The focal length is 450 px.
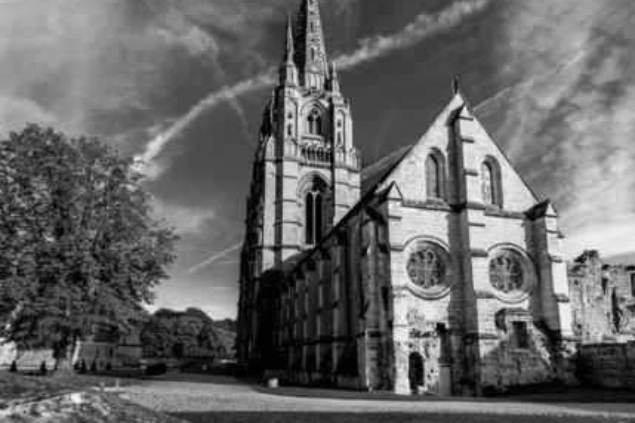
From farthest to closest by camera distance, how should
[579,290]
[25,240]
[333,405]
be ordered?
1. [579,290]
2. [25,240]
3. [333,405]

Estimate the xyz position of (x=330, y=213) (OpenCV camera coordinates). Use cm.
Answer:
(138, 26, 4857)

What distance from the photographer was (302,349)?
31895 mm

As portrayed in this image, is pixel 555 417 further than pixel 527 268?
No

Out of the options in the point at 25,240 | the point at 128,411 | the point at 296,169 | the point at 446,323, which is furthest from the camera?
the point at 296,169

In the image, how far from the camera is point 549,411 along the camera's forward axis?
42.3 ft

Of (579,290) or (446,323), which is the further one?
(579,290)

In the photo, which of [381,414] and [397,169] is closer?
[381,414]

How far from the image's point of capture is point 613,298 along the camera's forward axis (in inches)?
1258

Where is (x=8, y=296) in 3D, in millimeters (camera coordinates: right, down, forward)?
(-12744, 3504, 18137)

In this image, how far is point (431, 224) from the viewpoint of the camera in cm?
2363

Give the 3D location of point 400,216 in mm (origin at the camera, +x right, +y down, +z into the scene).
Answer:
(4027, 267, 22316)

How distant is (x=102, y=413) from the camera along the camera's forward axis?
2.62m

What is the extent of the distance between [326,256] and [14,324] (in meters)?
17.5

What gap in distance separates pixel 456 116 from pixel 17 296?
75.1ft

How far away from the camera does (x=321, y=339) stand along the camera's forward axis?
2831 cm

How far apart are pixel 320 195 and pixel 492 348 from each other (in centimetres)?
3099

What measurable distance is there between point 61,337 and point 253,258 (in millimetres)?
28435

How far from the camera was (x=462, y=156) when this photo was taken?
24.8m

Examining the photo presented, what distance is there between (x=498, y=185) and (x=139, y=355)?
65117 millimetres

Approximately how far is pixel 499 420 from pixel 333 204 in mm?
39214

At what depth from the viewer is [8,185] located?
19.5 metres

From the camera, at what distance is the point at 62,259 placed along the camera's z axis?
19417mm
